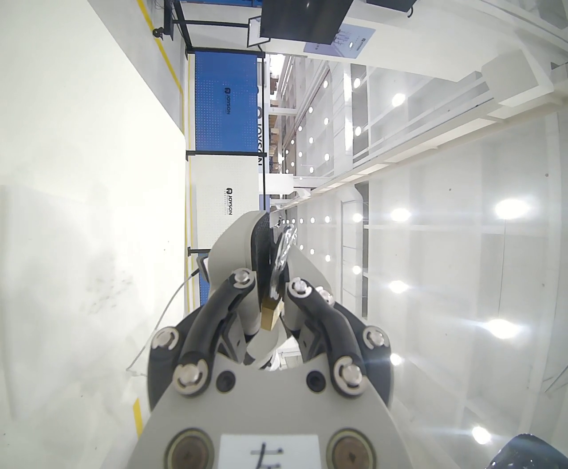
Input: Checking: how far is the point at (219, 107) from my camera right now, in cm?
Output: Approximately 298.8 cm.
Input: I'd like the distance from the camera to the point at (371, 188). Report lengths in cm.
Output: It's about 852.1 cm away.
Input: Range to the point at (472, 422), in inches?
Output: 220.8 in from the camera.
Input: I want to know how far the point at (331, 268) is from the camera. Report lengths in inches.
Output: About 402.2 in.
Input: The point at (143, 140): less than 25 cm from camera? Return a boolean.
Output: false
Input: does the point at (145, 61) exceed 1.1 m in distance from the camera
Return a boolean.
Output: true
